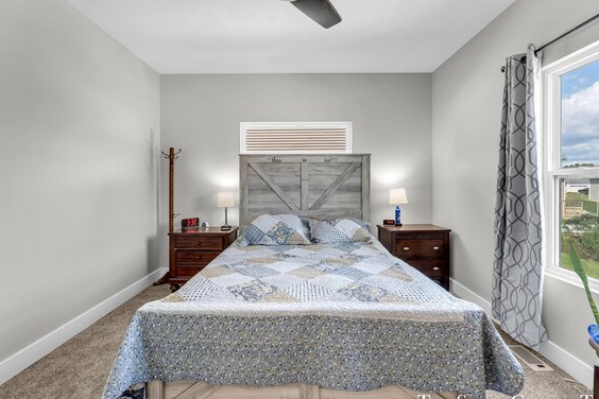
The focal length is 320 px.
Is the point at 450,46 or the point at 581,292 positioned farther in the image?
the point at 450,46

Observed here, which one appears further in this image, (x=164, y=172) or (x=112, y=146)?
(x=164, y=172)

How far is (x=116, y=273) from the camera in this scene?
3.36 m

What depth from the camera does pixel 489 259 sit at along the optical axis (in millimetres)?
2995

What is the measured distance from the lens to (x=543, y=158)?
7.76 feet

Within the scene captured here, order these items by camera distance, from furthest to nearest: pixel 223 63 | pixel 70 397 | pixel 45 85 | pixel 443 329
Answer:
pixel 223 63 > pixel 45 85 > pixel 70 397 > pixel 443 329

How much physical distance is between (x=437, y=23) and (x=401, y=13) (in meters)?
0.43

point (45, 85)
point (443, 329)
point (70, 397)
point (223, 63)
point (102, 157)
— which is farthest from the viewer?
point (223, 63)

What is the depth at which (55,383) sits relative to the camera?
6.86 feet

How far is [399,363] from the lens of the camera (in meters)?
1.48

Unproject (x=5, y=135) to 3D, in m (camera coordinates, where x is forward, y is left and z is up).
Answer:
(2.12, 1.94, 0.43)

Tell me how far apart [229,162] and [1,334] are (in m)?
2.73

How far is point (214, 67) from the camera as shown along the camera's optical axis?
3965mm

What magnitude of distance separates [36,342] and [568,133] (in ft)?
13.6

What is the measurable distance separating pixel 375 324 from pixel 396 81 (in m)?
3.53

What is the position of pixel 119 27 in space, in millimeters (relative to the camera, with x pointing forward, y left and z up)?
(3026, 1711, 1642)

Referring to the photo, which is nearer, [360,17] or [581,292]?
[581,292]

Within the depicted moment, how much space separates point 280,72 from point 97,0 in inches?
81.8

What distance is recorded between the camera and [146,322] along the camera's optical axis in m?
1.53

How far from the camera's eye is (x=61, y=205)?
259 cm

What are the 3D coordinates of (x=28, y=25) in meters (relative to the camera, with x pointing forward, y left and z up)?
(2.27, 1.93, 1.24)

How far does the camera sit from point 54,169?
2523 millimetres

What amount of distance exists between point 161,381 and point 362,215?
3003 millimetres
